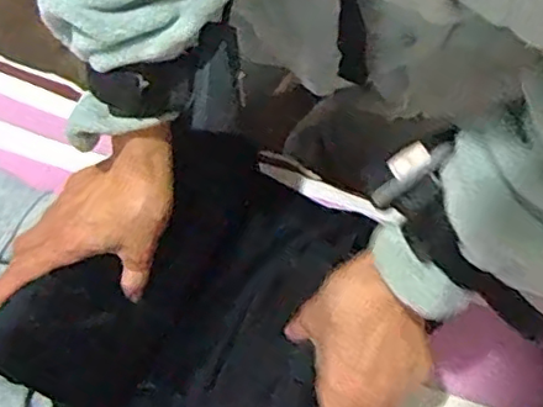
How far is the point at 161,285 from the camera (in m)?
0.540

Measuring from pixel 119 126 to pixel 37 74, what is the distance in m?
0.279

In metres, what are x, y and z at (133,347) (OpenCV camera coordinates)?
(-0.104, 0.107, 0.525)

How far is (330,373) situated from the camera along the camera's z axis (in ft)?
1.484

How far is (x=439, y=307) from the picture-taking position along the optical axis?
0.403 m

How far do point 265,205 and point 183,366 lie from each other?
0.141 metres

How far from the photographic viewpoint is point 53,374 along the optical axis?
1.643 ft

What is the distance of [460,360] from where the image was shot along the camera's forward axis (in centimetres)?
57.4

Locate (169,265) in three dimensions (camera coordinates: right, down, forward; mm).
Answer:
(-80, 48, 543)

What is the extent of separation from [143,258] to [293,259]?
13.1 centimetres

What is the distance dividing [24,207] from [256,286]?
0.197 metres

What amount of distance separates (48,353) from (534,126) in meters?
0.358

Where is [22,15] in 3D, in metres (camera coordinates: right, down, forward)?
(-0.475, -0.359, 1.273)

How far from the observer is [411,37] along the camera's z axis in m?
0.451

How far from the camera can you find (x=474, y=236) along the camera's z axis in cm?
38.2

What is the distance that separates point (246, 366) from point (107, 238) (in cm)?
15.1

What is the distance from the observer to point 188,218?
0.554 m

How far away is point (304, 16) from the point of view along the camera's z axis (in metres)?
0.530
